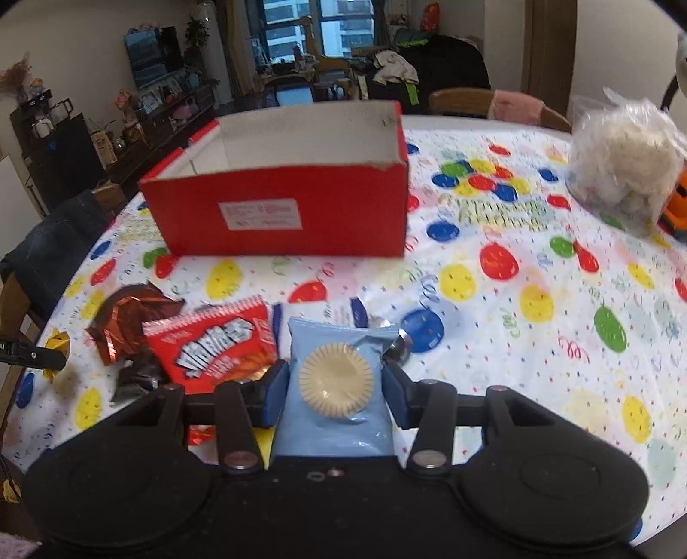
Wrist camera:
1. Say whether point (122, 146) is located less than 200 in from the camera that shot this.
Yes
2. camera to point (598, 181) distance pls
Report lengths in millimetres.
About 325 mm
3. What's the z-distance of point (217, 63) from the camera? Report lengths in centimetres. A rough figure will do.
About 353 cm
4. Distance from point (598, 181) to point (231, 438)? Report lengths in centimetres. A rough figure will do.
About 52 cm
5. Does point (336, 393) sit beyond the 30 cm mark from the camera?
No
